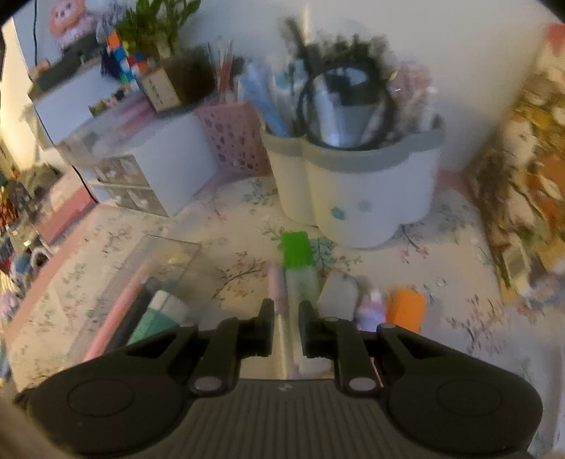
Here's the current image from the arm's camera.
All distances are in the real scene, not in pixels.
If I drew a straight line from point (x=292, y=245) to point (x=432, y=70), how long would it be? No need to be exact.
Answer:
Best guess: 22 cm.
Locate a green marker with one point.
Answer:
(x=297, y=248)
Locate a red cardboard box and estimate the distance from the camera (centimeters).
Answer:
I can't find the red cardboard box in this picture.
